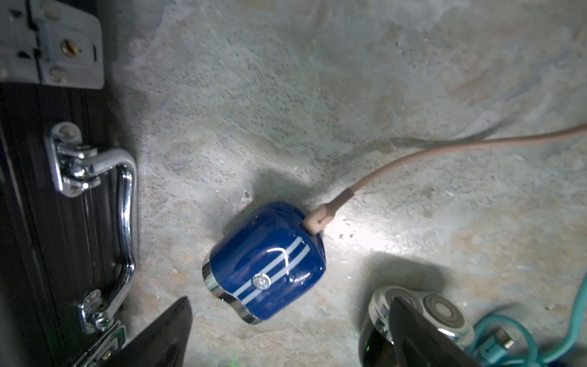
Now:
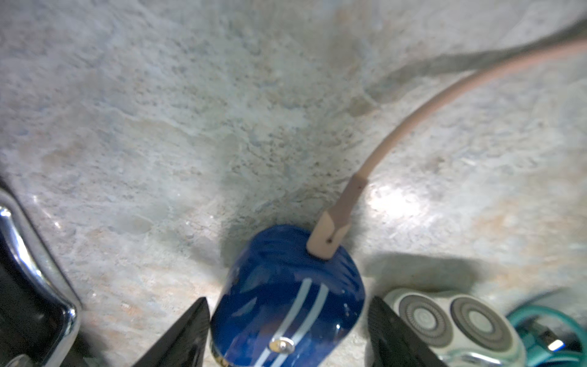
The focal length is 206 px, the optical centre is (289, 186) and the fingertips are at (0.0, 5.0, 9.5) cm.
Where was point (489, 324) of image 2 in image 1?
[449, 312]
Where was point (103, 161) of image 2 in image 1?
[212, 154]
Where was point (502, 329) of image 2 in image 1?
[458, 316]
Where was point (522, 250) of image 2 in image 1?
[486, 265]
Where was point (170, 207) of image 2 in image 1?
[245, 193]
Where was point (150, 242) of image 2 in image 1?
[219, 217]
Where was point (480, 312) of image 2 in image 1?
[445, 304]
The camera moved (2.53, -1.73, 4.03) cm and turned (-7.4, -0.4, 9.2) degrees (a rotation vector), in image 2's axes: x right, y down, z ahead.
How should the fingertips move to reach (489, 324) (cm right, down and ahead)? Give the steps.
In image 1: (449, 312)
Lens distortion: small
With the camera's turn undone = (449, 312) rotated by (7.4, 0.4, -9.2) degrees = (457, 254)
Parallax in y = 254 - 324 = -70 px
Pixels from centre = 254 - 186 = 68 px
Depth = (focal length * move down - pixels from centre * move ahead) / parallax = (206 * (-1.73) - 68 * 4.03) / (-70) = (-356.38 - 274.04) / (-70) = -630.42 / (-70) = 9.0 cm
Right of the camera ~ 8.8 cm
Down from the camera ~ 5.7 cm
From the fingertips = (right, down, depth) - fingertips = (8.8, 5.7, 9.0) - (0.0, 5.0, 9.5) = (8.8, 0.7, -0.5) cm
If I closed now, would that point be between the fingertips? no
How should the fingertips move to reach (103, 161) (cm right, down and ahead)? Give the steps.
In image 1: (212, 154)
Lens distortion: small
With the camera's turn undone = (212, 154) rotated by (7.4, 0.4, -9.2) degrees = (205, 139)
Parallax in x = 205 - 103 = 102 px
Pixels from centre = 205 - 289 = -84 px
Depth = (focal length * move right - pixels from centre * move ahead) / parallax = (206 * 2.53 - (-84) * 4.03) / 102 = (521.18 - (-338.52)) / 102 = 859.7 / 102 = 8.4 cm
Right of the camera = (x - centre x) * depth / focal length = (103 - 289) * 8.4 / 206 = -7.6 cm
Down from the camera = (y - centre y) * depth / focal length = (161 - 186) * 8.4 / 206 = -1.0 cm
From the fingertips = (right, down, depth) - fingertips = (-7.6, -1.0, 8.4) - (0.0, 5.0, 9.5) = (-7.6, -6.0, -1.1) cm
If I closed now, would that point be between the fingertips? no
